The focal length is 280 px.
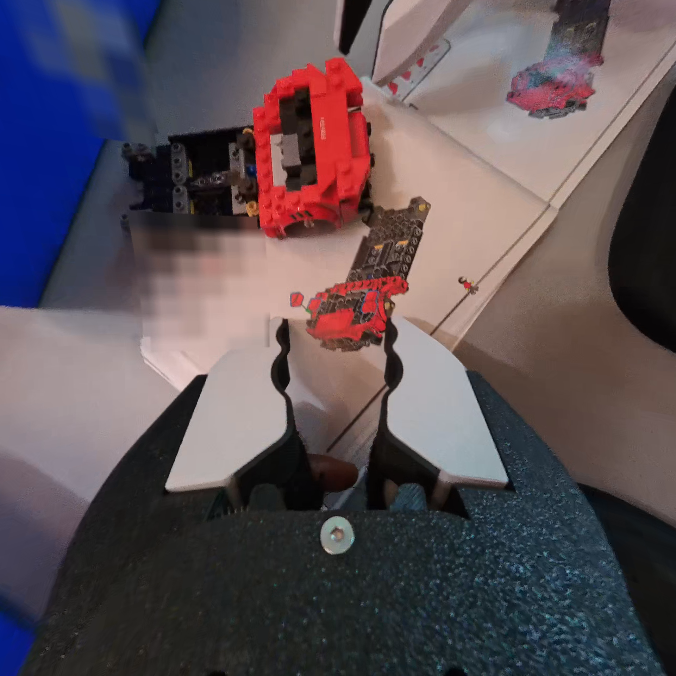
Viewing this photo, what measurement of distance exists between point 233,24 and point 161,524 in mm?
259

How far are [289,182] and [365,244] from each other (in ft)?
0.160

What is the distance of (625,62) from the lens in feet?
0.532

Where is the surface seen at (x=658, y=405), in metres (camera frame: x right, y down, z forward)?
(0.158, 0.033, 0.139)

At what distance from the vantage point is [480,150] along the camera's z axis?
0.158 meters

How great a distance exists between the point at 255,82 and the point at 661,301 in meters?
0.244

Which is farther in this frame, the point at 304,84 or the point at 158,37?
the point at 158,37

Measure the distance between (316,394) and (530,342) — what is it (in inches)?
4.43

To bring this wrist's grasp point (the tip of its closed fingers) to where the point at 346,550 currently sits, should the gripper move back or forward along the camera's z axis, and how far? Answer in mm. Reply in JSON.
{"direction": "back", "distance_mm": 96}

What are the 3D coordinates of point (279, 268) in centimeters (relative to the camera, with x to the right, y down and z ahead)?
(-3.2, -3.8, 15.3)

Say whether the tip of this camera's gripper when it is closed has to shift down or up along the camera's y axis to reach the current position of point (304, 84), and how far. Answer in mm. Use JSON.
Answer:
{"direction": "up", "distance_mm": 104}

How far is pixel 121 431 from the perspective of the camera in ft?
0.473

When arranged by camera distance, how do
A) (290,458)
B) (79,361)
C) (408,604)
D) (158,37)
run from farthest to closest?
(158,37) → (79,361) → (290,458) → (408,604)

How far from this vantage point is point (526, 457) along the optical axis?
0.216ft

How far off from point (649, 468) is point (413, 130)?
8.30 inches

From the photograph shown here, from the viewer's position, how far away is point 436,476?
6.3 cm

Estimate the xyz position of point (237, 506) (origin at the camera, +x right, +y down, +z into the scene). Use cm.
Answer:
(-2.3, 3.9, 6.6)

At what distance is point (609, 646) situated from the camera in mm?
41

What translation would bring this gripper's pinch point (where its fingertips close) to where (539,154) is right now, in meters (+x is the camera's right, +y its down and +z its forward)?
(0.112, -0.093, 0.013)

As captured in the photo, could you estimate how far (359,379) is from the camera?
14.5 cm

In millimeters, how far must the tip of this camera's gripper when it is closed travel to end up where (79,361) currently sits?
138

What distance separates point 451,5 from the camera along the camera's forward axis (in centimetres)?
10.8

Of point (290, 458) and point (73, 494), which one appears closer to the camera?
point (290, 458)

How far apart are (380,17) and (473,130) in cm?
9.3

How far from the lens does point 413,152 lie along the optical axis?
0.159 metres

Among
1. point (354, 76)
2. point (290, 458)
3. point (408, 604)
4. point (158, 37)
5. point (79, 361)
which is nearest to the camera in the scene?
point (408, 604)

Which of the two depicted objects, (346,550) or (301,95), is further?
(301,95)
